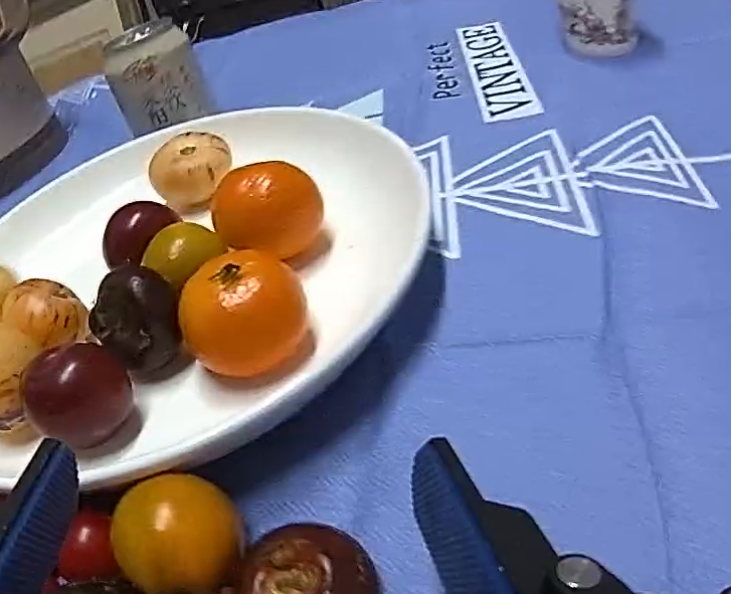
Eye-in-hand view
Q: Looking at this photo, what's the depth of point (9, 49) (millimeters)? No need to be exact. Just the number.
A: 430
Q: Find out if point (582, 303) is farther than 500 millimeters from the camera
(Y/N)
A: N.
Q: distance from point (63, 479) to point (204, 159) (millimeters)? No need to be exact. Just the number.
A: 232
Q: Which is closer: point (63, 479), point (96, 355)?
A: point (63, 479)
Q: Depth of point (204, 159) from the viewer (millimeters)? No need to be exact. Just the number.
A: 310
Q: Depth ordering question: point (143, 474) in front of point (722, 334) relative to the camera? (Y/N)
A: Y.
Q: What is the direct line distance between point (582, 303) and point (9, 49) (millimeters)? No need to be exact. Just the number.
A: 481
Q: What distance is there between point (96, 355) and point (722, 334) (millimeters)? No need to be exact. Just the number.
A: 217
